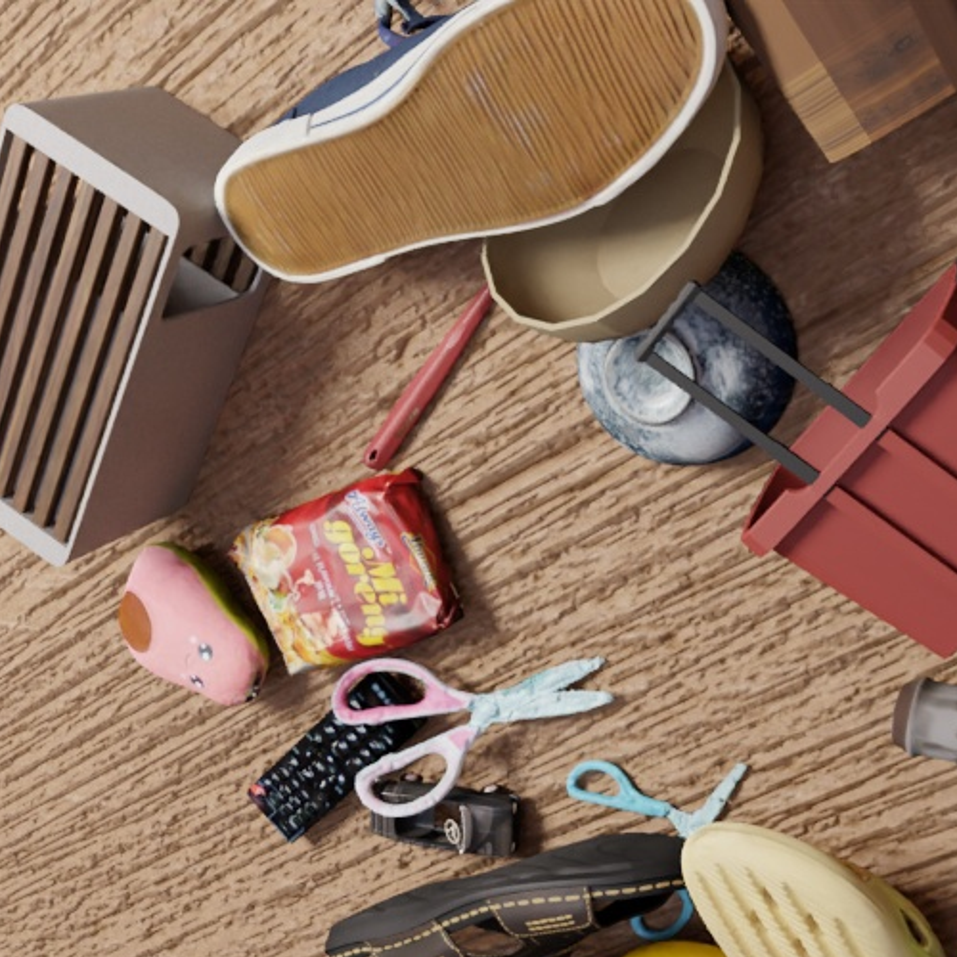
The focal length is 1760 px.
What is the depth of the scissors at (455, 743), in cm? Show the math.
Edges: (357, 774), (610, 702)
Physical size across the view ≈ 15.1 cm
Size in pixels = √((610 - 357)² + (774 - 702)²) = 263 px
Distance from the camera = focal length · physical size / size in pixels = 1760 · 15.1 / 263 = 101.0 cm
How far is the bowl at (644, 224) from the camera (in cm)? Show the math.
Edges: (498, 305), (759, 113)
Physical size across the view ≈ 15.3 cm
Size in pixels = √((759 - 498)² + (305 - 113)²) = 324 px
Distance from the camera = focal length · physical size / size in pixels = 1760 · 15.3 / 324 = 83.1 cm
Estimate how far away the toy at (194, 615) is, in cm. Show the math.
Edges: (122, 589), (269, 662)
Physical size across the view ≈ 10.1 cm
Size in pixels = √((269 - 122)² + (662 - 589)²) = 164 px
Distance from the camera = focal length · physical size / size in pixels = 1760 · 10.1 / 164 = 108.4 cm
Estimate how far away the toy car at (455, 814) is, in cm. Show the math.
Edges: (369, 814), (520, 833)
Physical size across the view ≈ 9.1 cm
Size in pixels = √((520 - 369)² + (833 - 814)²) = 152 px
Distance from the camera = focal length · physical size / size in pixels = 1760 · 9.1 / 152 = 105.4 cm
